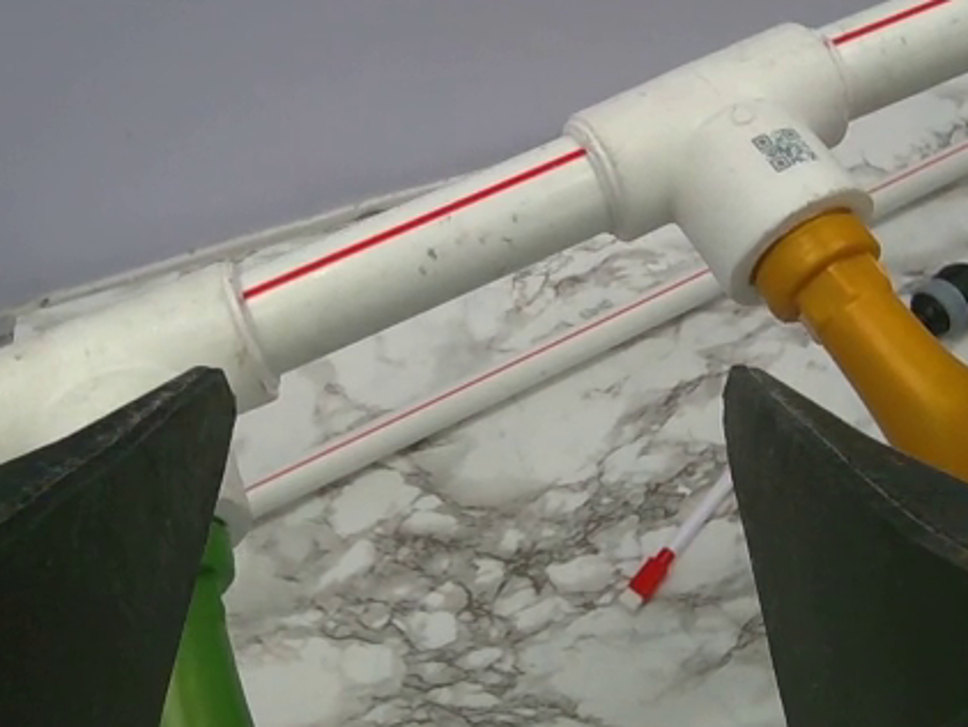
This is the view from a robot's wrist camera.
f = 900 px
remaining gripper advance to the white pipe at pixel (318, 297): 4 centimeters
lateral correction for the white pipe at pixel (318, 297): 4 centimeters left
